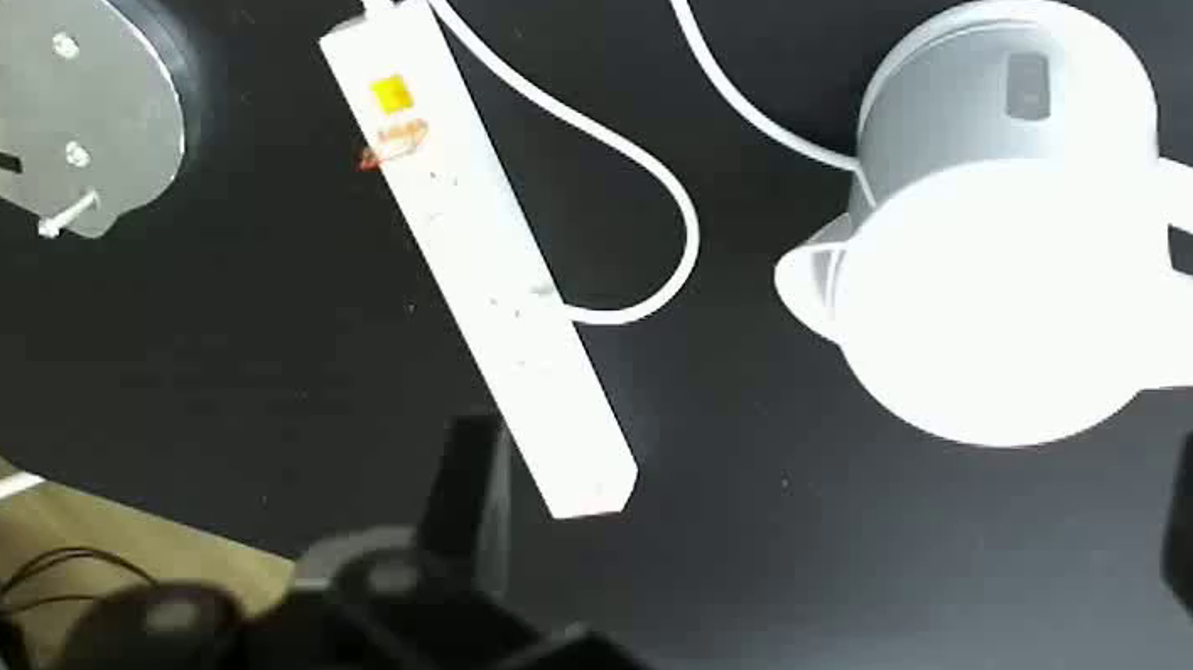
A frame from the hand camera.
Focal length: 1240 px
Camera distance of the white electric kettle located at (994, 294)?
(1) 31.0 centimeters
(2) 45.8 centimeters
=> (2)
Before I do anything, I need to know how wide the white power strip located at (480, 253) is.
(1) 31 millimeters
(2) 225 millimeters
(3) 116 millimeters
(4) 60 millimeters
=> (4)
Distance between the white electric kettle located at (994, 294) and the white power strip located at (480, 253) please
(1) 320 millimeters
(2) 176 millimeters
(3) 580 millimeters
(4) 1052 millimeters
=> (1)
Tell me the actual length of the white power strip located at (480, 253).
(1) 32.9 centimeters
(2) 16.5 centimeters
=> (1)
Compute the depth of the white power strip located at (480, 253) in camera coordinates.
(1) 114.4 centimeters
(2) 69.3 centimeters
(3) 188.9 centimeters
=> (2)
